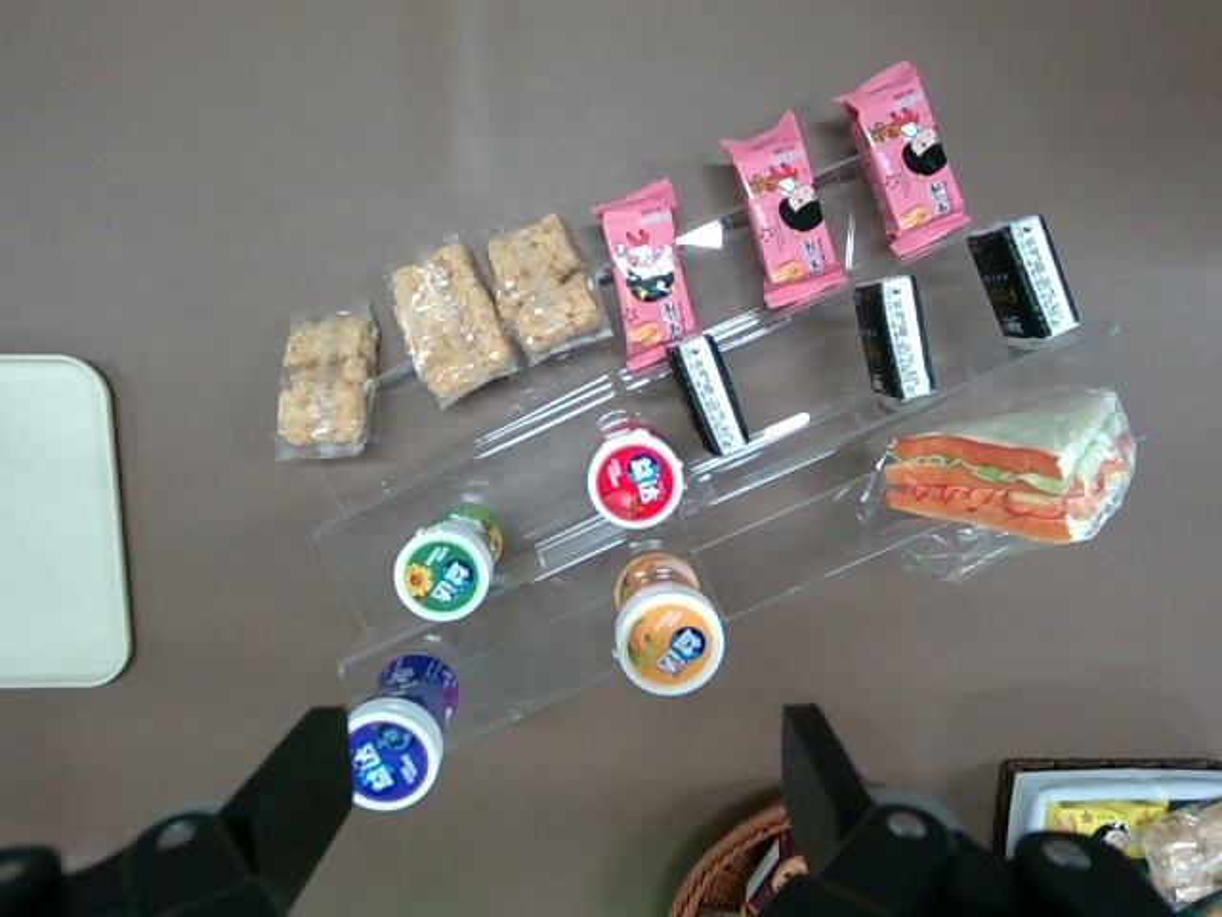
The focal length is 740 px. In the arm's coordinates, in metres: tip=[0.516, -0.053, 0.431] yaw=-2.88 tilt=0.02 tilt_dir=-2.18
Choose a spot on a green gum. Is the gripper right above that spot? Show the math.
Green gum: pixel (445, 568)
Where the gripper would land: (599, 496)
Error right in the image ≈ -0.090 m
Error up in the image ≈ -0.039 m
Image right, in the arm's axes = (cos(yaw), sin(yaw)) = (cos(-2.88), sin(-2.88)) = (-0.966, -0.259)
Image up, in the arm's axes = (-sin(yaw), cos(yaw)) = (0.259, -0.966)
Move = error right · image right + error up · image up = -0.090 · (-0.966, -0.259) + (-0.039) · (0.259, -0.966) = (0.077, 0.061) m
New position = tip + move = (0.516, -0.053) + (0.077, 0.061) = (0.593, 0.008) m
Length of the move = √(0.077² + 0.061²) = 0.098 m
Lined up (within 0.02 m)? 0.098 ≥ 0.02, so no
